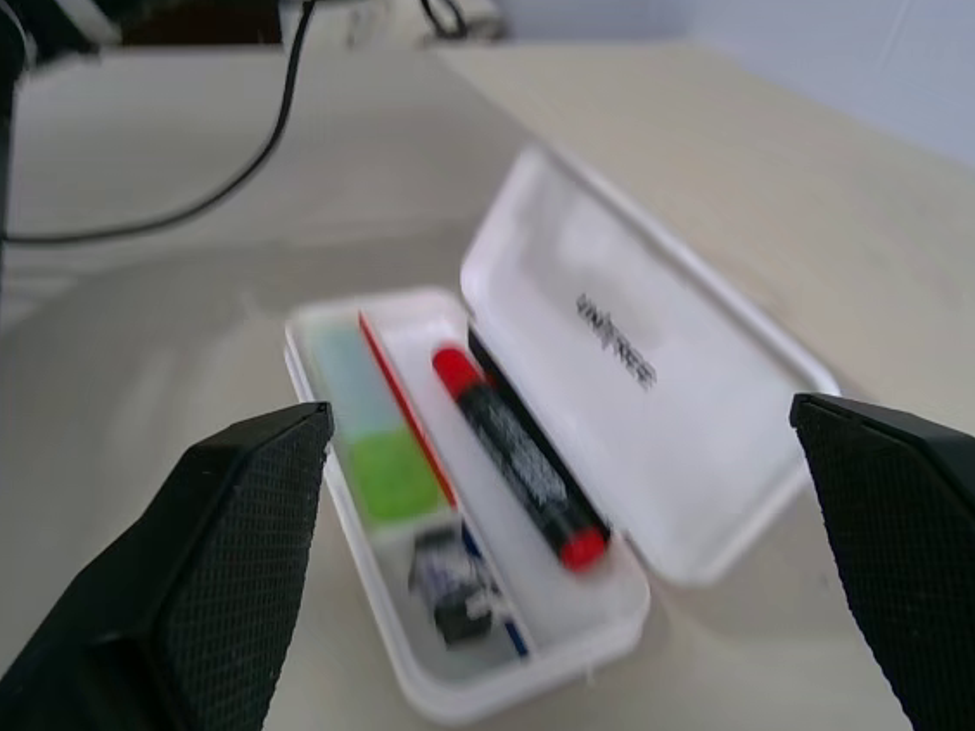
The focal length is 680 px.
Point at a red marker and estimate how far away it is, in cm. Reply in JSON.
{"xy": [567, 522], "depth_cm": 23.7}
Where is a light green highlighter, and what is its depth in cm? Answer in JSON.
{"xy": [384, 462], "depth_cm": 25.7}
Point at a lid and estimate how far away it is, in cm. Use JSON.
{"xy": [661, 382], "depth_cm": 24.1}
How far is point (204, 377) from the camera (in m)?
0.307
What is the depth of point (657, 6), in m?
0.951
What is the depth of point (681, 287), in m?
0.241
